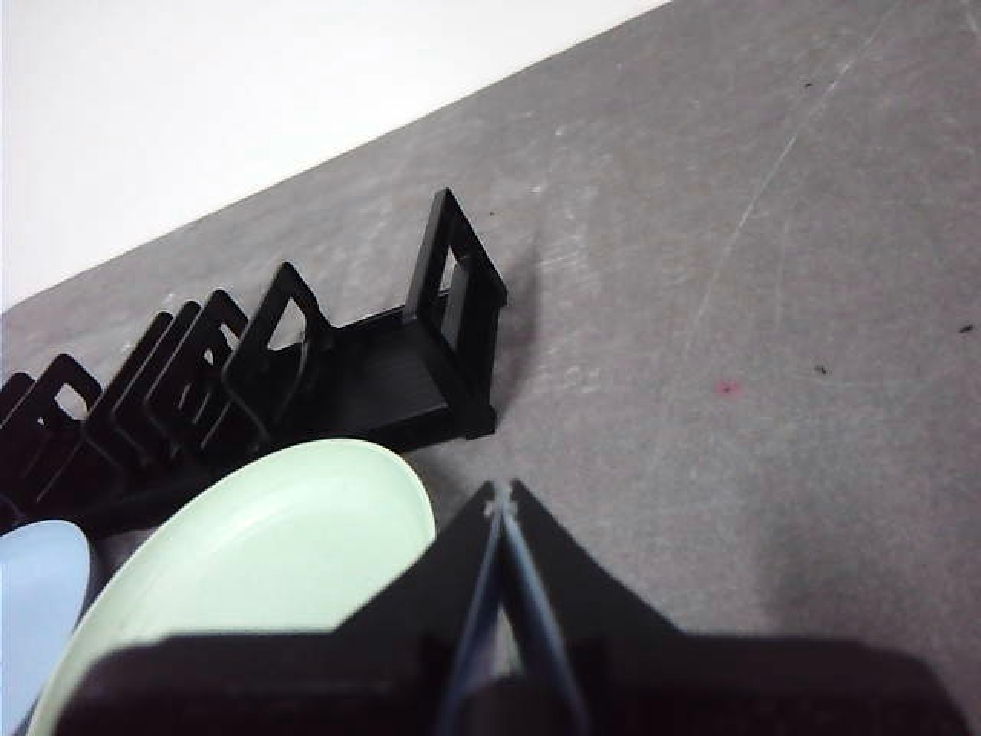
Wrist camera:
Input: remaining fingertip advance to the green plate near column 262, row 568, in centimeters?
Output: 14.0 cm
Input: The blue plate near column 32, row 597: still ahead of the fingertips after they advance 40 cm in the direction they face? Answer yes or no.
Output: No
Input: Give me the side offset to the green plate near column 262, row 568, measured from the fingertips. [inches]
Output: 4.2 in to the left
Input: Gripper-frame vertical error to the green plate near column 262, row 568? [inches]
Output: 4.8 in down
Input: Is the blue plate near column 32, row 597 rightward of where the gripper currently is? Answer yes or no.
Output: No
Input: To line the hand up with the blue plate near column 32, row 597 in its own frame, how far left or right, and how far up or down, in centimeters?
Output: 27.2 cm to the left, 19.8 cm down
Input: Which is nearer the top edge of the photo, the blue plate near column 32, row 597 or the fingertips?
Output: The fingertips
